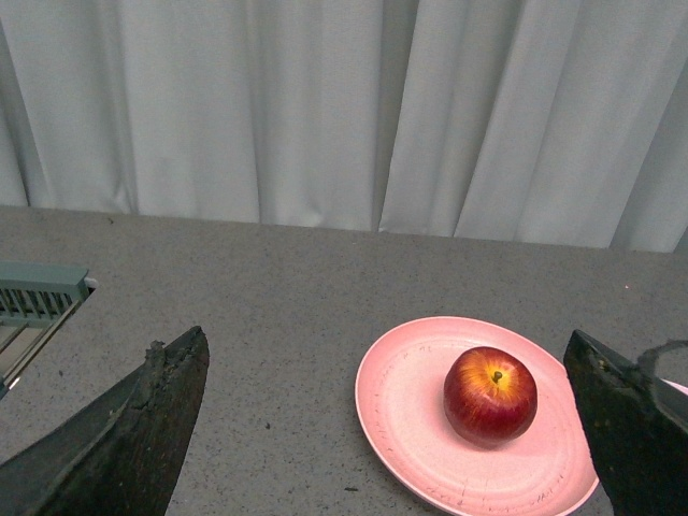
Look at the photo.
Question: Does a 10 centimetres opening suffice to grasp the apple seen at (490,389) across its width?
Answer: yes

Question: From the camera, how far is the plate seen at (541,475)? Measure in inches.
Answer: 14.5 inches

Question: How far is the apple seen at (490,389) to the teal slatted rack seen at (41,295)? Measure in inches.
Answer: 22.6 inches

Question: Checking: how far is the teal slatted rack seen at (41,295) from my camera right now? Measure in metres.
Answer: 0.570 metres

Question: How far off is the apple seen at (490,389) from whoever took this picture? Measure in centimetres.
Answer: 35.9 centimetres

